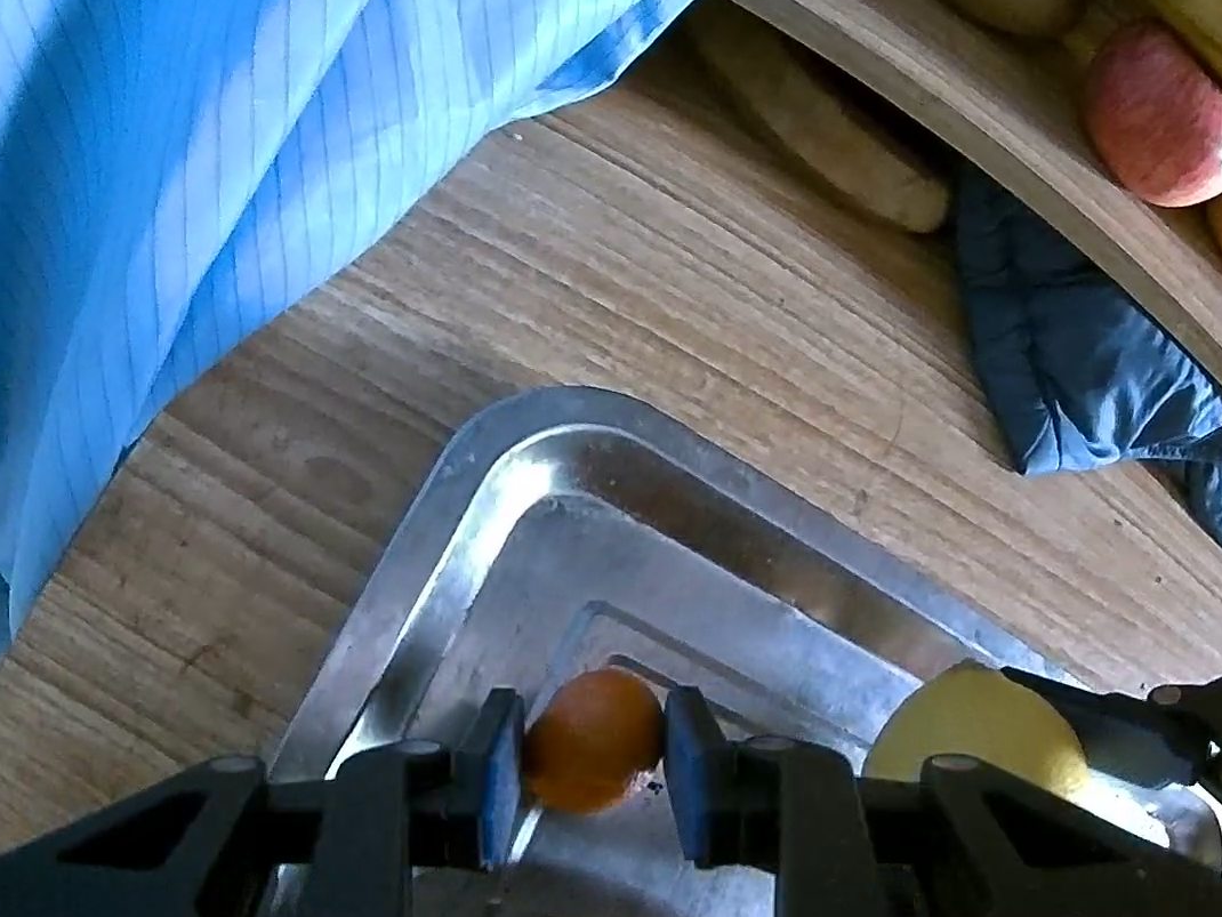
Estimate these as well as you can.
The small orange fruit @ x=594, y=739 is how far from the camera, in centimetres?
14.2 cm

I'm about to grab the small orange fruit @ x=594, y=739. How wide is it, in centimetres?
2.1 cm

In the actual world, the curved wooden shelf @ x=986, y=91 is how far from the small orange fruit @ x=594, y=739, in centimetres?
21.6 cm

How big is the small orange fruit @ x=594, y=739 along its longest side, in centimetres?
3.0 cm

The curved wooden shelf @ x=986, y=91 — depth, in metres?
0.214 m

